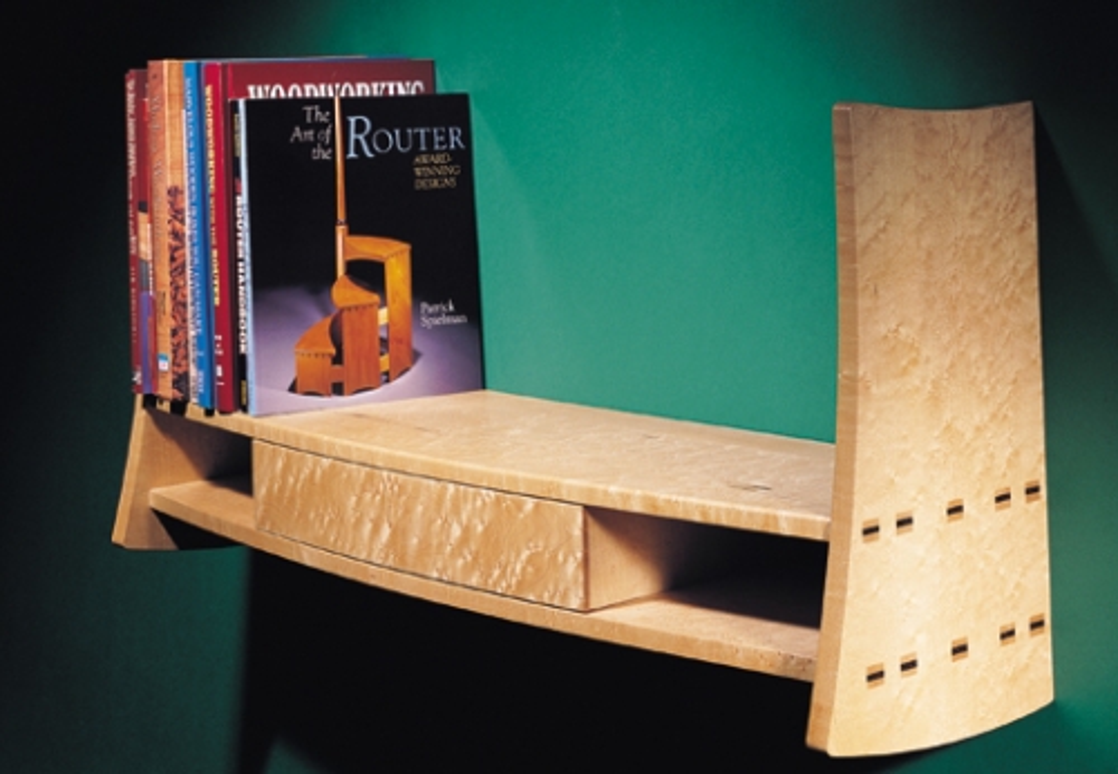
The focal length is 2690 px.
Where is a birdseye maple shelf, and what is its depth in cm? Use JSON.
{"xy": [705, 499], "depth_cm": 195.5}
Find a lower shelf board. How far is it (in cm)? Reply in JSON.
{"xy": [647, 620], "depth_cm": 202.2}
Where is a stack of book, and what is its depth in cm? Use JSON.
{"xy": [300, 233], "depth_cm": 235.3}
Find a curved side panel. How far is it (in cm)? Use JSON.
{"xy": [933, 435], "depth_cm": 189.4}
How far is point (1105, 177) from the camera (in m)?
1.96
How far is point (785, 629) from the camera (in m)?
1.98
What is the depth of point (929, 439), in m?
1.89
